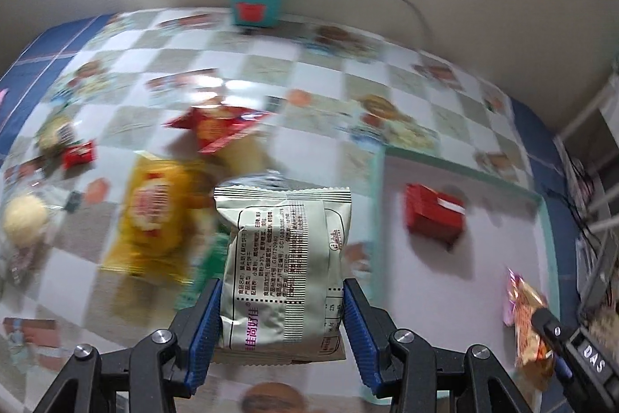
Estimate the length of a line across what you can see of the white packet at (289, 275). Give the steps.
Actual span ≈ 4.7 cm
Edge pixels: (224, 274), (341, 277)
Span in pixels = √((341 - 224)² + (277 - 274)²) = 117 px
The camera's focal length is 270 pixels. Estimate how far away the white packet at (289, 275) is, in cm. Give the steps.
Depth = focal length × actual span / span in pixels = 270 × 4.7 / 117 = 10.8 cm
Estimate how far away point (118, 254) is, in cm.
18.8
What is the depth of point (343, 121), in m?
0.291
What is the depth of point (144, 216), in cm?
18.9
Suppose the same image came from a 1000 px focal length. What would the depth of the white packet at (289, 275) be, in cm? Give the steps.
Depth = focal length × actual span / span in pixels = 1000 × 4.7 / 117 = 40.2 cm
